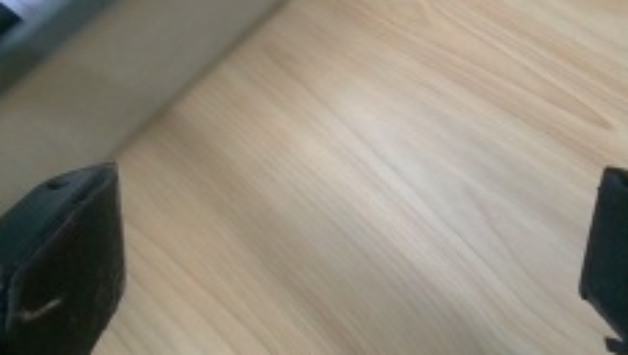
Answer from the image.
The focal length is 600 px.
- the depth at the tray wall located at (125,37)? (Unit: millimetres) Digits only.
= 229
- What's the depth of the point at (161,271) in this frame? (Unit: millimetres) Digits only.
= 243
- Tell me how far into the scene the point at (348,262) sits, measured from the camera. (Unit: millimetres) Digits only.
= 233
- I'm trying to figure out if the point at (486,304) or the point at (469,103) is closer to the camera. Which?
= point at (486,304)
- Find the depth of the point at (447,108). (Unit: millimetres) Digits only.
= 258
